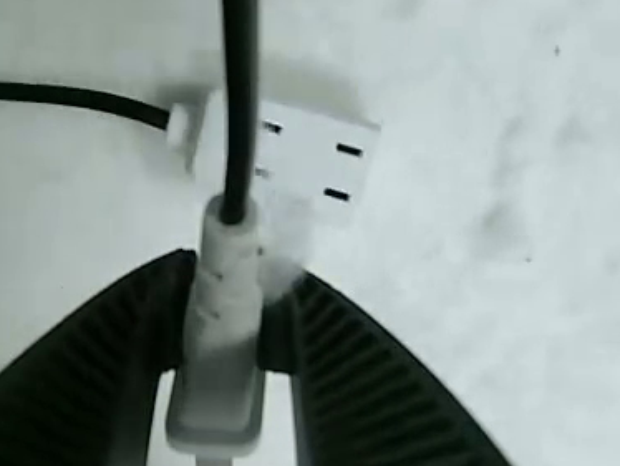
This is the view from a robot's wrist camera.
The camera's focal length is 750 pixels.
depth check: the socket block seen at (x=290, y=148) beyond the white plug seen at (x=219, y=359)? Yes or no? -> yes
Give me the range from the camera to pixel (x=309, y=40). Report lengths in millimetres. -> Approximately 209 mm.
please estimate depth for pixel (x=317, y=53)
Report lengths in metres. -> Close to 0.209 m.
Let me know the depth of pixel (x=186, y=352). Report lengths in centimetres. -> Close to 12.0 cm.
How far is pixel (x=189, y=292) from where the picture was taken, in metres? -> Depth: 0.127 m.
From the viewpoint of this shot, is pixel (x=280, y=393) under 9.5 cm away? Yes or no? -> no
